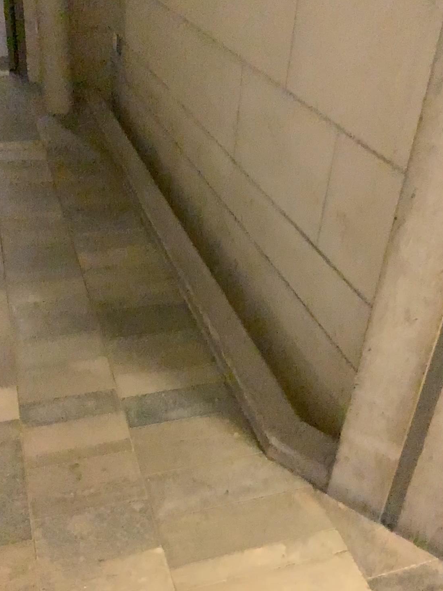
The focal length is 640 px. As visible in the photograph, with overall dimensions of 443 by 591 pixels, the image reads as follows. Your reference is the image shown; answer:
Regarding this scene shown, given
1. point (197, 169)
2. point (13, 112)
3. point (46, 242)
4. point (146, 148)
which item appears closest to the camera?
point (46, 242)

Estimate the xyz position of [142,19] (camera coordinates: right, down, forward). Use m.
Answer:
(-0.47, -1.65, 3.76)

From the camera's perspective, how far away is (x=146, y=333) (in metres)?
2.33

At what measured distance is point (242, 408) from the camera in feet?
6.55

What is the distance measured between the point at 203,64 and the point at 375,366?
6.09 feet

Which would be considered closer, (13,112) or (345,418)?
(345,418)

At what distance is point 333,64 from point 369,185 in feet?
1.26

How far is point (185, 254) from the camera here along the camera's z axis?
8.96 feet

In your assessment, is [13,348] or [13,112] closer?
[13,348]

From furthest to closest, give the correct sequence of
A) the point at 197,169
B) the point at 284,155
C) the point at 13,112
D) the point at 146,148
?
1. the point at 13,112
2. the point at 146,148
3. the point at 197,169
4. the point at 284,155

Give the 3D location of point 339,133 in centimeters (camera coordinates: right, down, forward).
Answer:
(34, -46, 183)

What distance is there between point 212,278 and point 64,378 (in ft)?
3.29

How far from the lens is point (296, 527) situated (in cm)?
169

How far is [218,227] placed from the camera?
2.93 metres

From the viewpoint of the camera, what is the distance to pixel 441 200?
4.10 feet

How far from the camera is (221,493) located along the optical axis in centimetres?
175

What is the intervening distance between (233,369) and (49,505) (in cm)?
73

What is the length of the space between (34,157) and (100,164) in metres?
0.39

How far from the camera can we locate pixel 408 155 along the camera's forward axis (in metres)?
1.35

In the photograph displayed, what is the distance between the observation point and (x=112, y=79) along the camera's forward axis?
180 inches

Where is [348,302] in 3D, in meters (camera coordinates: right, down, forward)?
(0.37, 0.02, 1.89)

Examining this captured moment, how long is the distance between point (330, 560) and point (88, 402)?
85cm
